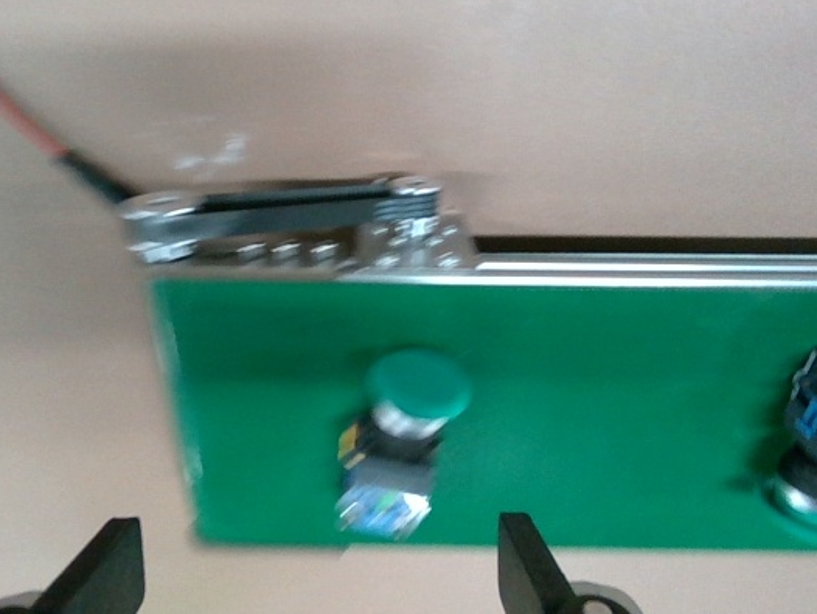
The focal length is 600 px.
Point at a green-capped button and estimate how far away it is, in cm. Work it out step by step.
Position in the image: (424, 383)
Edges: (372, 367), (469, 400)
Apparent size = √((469 − 372)² + (400 − 367)²) = 102 px
True size ≈ 4.3 cm
Distance from the camera = focal length × true size ÷ apparent size = 600 × 4.3 ÷ 102 = 25.3 cm
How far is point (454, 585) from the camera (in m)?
0.42
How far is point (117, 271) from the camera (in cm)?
31.1
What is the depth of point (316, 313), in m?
0.24
